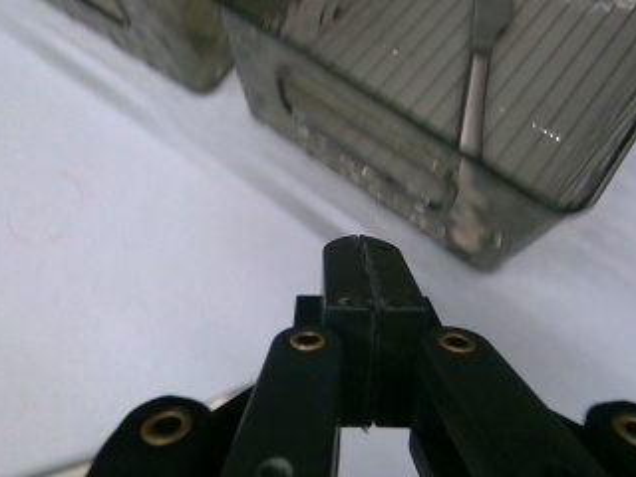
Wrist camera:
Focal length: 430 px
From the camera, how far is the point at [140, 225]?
8.3 inches.

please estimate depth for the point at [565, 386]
7.0 inches.

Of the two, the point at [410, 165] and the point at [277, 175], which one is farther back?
The point at [277, 175].

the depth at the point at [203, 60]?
8.5 inches.

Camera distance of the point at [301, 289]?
7.7 inches.

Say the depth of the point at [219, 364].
7.4 inches.

